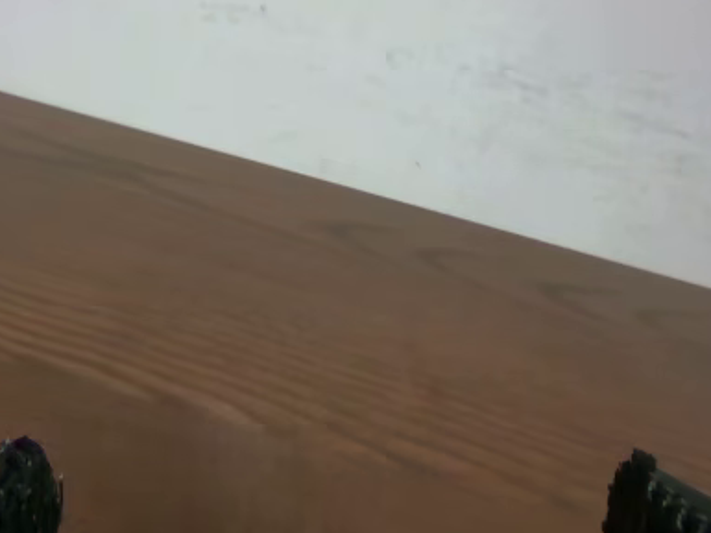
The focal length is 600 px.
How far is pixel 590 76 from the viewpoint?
0.554m

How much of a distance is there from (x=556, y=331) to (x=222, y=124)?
375mm

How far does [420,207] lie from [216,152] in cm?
21.8

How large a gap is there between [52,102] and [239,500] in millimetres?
508

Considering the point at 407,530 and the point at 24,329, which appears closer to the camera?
the point at 407,530

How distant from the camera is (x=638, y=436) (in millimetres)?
401

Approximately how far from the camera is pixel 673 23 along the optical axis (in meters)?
0.529

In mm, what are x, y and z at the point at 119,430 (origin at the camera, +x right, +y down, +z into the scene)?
(-120, 83, 295)

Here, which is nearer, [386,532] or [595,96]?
[386,532]

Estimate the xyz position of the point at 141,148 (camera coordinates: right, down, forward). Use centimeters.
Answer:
(-21.1, -11.6, 58.3)

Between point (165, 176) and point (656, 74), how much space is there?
0.452 meters

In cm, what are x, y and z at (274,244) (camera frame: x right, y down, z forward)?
(-6.7, -1.8, 49.2)

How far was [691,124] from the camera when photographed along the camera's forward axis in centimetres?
56.6

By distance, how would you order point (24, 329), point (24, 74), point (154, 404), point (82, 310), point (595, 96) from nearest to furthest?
1. point (154, 404)
2. point (24, 329)
3. point (82, 310)
4. point (595, 96)
5. point (24, 74)

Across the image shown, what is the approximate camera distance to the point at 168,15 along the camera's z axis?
22.20 inches

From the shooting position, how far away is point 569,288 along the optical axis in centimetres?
55.8

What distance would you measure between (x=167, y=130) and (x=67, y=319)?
0.316 meters

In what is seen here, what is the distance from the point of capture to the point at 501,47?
0.550m

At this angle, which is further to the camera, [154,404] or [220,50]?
[220,50]

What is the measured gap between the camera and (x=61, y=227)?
436 millimetres

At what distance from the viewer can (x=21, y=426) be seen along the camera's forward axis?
282 mm

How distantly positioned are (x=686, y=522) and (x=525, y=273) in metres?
0.494

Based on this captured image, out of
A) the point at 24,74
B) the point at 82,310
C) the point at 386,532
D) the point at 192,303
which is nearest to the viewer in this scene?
the point at 386,532
